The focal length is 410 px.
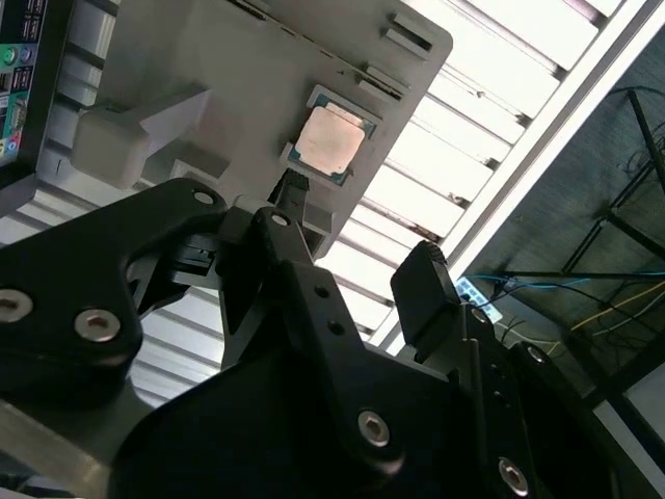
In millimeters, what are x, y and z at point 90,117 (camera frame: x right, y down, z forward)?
(-107, -57, 182)

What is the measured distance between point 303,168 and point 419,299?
0.663 feet

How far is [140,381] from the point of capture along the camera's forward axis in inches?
17.83

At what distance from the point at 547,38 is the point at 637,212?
1.20m

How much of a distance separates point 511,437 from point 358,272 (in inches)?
12.20

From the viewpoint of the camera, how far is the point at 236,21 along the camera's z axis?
0.935ft

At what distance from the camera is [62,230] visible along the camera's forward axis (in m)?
0.08

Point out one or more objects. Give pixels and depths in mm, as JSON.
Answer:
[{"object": "cpu", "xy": [330, 143], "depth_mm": 309}, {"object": "tray", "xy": [209, 53], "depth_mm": 294}]

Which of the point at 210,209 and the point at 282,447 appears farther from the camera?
the point at 210,209

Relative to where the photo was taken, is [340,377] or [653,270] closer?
[340,377]

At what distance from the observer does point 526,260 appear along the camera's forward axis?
131.4cm

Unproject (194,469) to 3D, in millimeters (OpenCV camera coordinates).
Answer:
(-18, 30, 55)

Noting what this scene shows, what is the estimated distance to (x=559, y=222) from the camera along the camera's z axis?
4.121 ft

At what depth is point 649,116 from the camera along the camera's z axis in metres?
1.11

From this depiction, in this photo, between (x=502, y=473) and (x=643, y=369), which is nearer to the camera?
(x=502, y=473)

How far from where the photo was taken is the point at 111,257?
0.253 ft

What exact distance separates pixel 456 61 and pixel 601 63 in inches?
4.17

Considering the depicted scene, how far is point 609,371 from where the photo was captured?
58.89 inches
